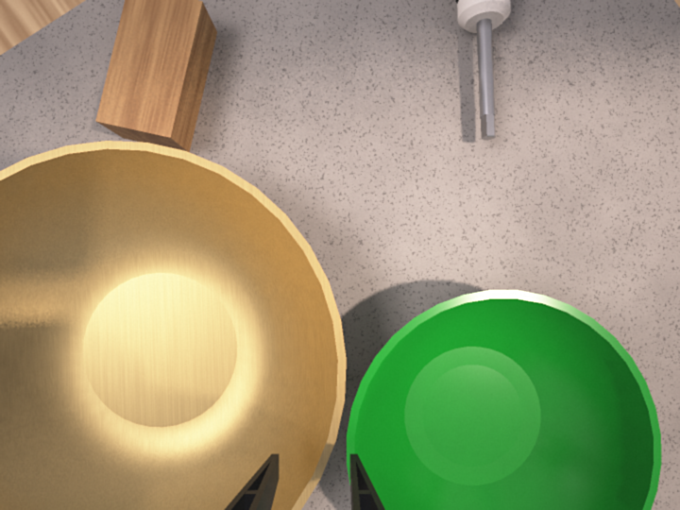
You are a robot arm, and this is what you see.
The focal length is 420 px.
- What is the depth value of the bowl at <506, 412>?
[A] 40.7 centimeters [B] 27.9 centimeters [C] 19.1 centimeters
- C
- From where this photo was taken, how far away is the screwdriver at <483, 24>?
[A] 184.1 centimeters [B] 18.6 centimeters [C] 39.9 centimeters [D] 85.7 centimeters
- B
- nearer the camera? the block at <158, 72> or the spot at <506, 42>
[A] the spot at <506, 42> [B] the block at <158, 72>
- B
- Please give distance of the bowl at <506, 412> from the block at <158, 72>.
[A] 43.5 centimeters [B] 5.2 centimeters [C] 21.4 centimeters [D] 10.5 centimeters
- C
